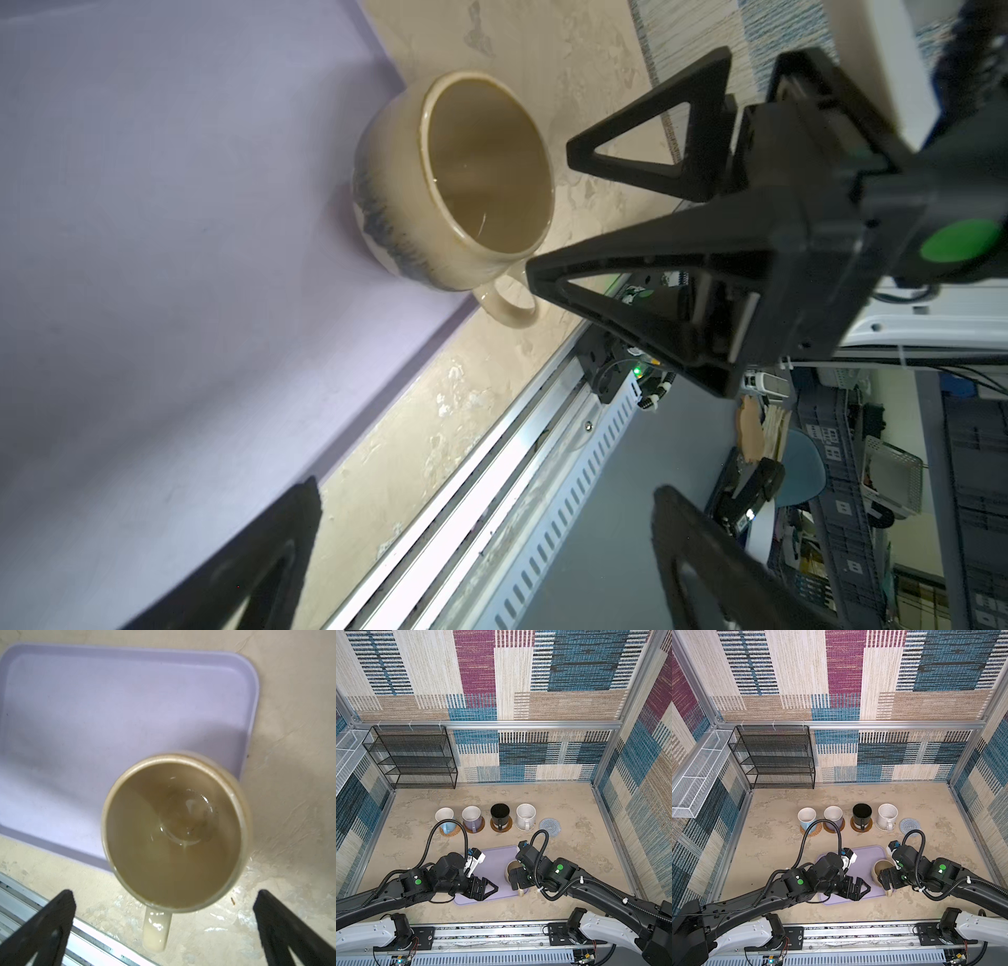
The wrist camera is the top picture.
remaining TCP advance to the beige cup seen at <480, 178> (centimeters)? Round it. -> About 16 cm along the axis.
